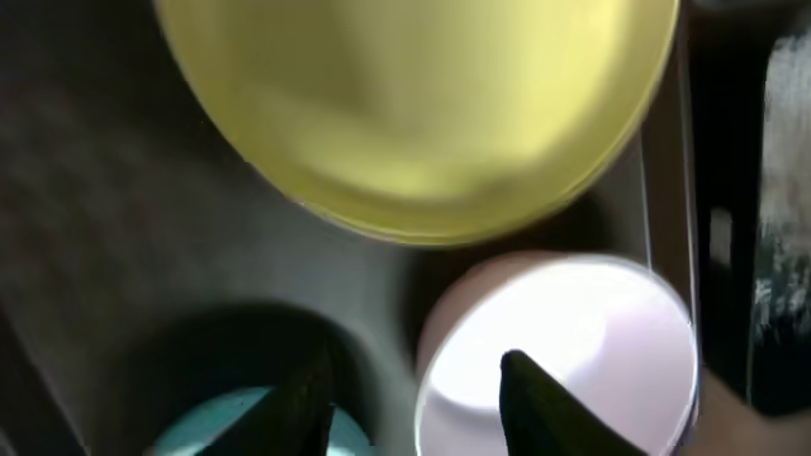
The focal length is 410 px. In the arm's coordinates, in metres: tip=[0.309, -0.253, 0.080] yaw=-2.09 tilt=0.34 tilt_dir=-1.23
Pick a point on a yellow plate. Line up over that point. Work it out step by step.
Yellow plate: pixel (432, 115)
Spot straight below the gripper: (361, 270)
Gap right in the picture ≈ 0.028 m
Gap up in the picture ≈ 0.063 m
Picture right, in the arm's axes = (cos(yaw), sin(yaw)) = (cos(-2.09), sin(-2.09)) = (-0.496, -0.868)
Picture up, in the arm's axes = (-sin(yaw), cos(yaw)) = (0.868, -0.496)
Move = gap right × picture right + gap up × picture up = 0.028 × (-0.496, -0.868) + 0.063 × (0.868, -0.496) = (0.041, -0.056) m
Goal = tip + move = (0.309, -0.253) + (0.041, -0.056) = (0.350, -0.309) m
Distance to move = √(0.041² + (-0.056)²) = 0.069 m
Lined up to begin with (within 0.02 m)? 0.069 ≥ 0.02, so no
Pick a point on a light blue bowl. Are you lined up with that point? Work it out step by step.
Light blue bowl: pixel (204, 423)
Spot straight below the gripper: (361, 270)
Gap right in the picture ≈ -0.066 m
Gap up in the picture ≈ -0.060 m
Picture right, in the arm's axes = (cos(yaw), sin(yaw)) = (cos(-2.09), sin(-2.09)) = (-0.496, -0.868)
Picture up, in the arm's axes = (-sin(yaw), cos(yaw)) = (0.868, -0.496)
Move = gap right × picture right + gap up × picture up = -0.066 × (-0.496, -0.868) + (-0.060) × (0.868, -0.496) = (-0.019, 0.087) m
Goal = tip + move = (0.309, -0.253) + (-0.019, 0.087) = (0.290, -0.166) m
Distance to move = √((-0.019)² + 0.087²) = 0.089 m
Lined up (within 0.02 m)? 0.089 ≥ 0.02, so no
